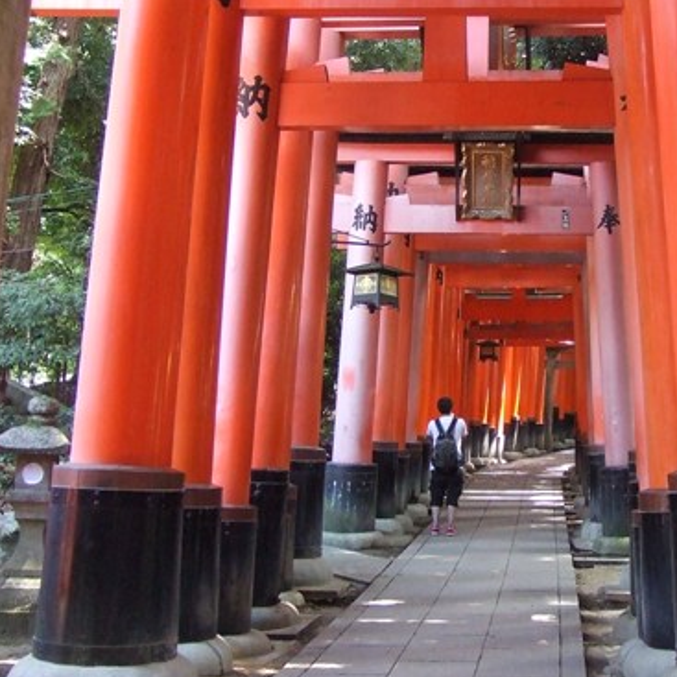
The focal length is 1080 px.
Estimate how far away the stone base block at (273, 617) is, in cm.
802.3
